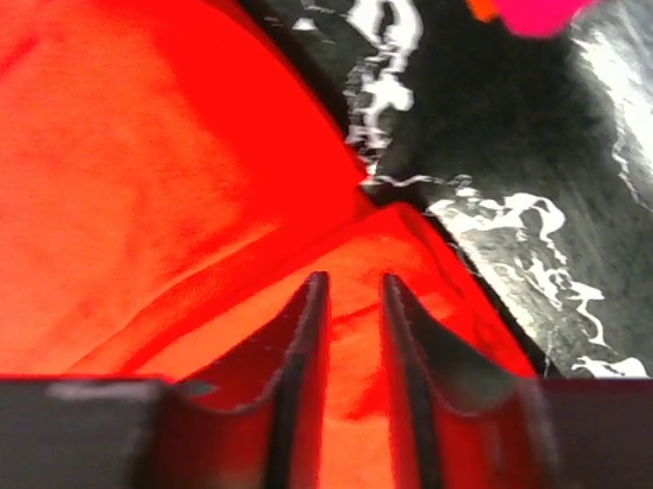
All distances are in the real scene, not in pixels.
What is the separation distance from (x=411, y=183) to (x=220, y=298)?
0.290 ft

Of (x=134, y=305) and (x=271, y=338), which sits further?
(x=134, y=305)

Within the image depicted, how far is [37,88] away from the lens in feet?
0.620

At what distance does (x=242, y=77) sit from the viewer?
161mm

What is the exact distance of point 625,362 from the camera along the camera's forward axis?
0.173 metres

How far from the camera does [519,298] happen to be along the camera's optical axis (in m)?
0.173

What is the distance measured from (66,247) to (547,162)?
185 mm

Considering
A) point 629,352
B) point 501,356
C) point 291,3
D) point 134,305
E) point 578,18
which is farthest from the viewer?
point 134,305

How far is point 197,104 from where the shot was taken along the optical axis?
17.1 cm

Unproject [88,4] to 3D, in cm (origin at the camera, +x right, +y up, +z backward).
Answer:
(-7.2, 7.3, -16.5)

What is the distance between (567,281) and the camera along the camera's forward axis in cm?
16.5

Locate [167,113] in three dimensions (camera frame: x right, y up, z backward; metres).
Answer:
(-0.051, 0.042, -0.177)

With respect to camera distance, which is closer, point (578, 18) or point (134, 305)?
point (578, 18)

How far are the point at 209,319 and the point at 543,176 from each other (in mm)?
134

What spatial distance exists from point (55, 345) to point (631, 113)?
253 mm

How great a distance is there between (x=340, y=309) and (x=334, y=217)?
0.034 m

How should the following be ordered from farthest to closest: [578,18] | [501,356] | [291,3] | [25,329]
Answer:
1. [25,329]
2. [291,3]
3. [578,18]
4. [501,356]

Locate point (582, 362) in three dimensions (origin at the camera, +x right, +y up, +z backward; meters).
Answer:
(0.085, -0.039, -0.179)

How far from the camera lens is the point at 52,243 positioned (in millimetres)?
228

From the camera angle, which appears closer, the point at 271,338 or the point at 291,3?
the point at 271,338

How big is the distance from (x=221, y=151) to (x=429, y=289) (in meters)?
0.081

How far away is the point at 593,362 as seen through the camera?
0.177m

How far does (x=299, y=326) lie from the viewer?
115mm
